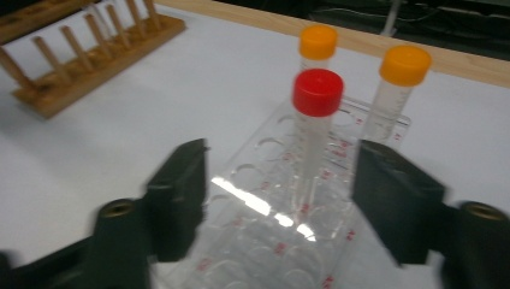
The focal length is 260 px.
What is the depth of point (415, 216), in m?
0.066
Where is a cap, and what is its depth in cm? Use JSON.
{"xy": [318, 83], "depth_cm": 10.5}
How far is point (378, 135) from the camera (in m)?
0.156
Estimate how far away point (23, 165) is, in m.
0.255
